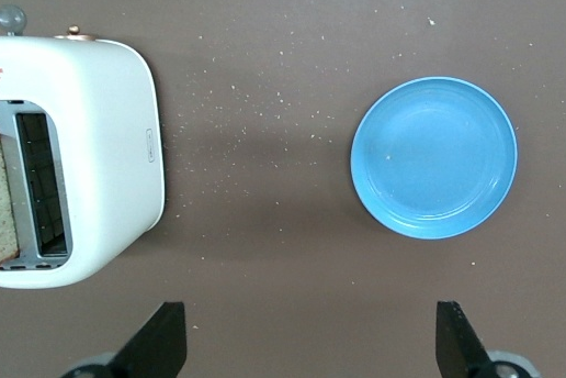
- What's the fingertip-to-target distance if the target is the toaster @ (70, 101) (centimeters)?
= 29.7
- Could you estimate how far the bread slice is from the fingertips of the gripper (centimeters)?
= 33.1
